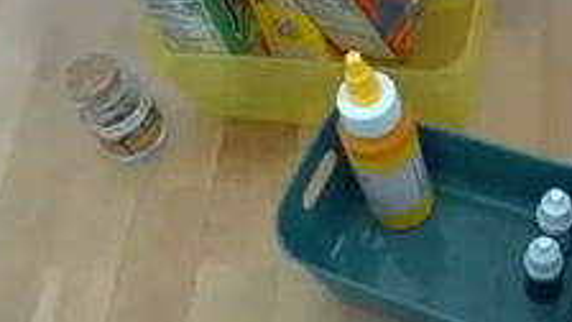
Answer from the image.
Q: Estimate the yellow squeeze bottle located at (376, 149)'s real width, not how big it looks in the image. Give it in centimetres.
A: 3.6
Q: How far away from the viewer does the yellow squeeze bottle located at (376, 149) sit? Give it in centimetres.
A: 38.0
